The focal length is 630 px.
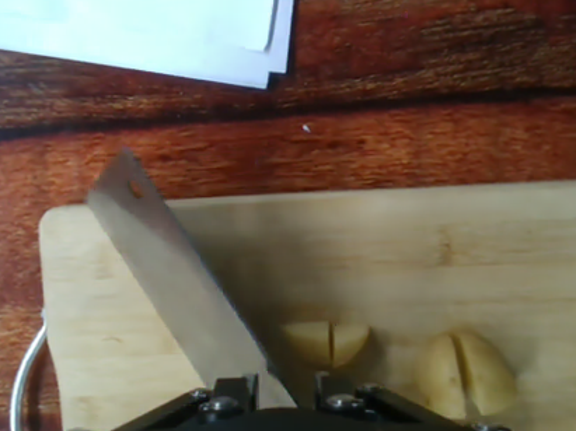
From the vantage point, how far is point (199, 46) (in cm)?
32.6

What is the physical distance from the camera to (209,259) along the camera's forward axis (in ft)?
1.047

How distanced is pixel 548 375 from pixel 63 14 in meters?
0.307

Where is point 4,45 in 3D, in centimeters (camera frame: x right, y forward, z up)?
(-14.7, 33.1, 8.8)

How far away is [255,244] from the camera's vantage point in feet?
1.042

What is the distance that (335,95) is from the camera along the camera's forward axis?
0.327 m

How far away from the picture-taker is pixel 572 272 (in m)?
0.312

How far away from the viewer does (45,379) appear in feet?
1.126

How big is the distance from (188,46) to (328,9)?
0.074 meters

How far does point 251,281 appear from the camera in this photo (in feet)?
1.047

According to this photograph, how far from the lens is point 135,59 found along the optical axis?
32.8 centimetres

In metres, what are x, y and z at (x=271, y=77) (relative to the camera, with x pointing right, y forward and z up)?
(-0.009, 0.327, 0.071)

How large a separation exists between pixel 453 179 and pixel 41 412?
0.830 feet

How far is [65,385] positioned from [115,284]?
5.9 cm

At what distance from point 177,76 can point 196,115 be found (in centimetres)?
2.2

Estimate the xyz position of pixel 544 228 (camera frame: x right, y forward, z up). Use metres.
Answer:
(0.126, 0.311, -0.007)

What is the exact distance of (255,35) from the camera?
1.059 ft

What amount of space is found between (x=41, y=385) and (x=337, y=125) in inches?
8.31
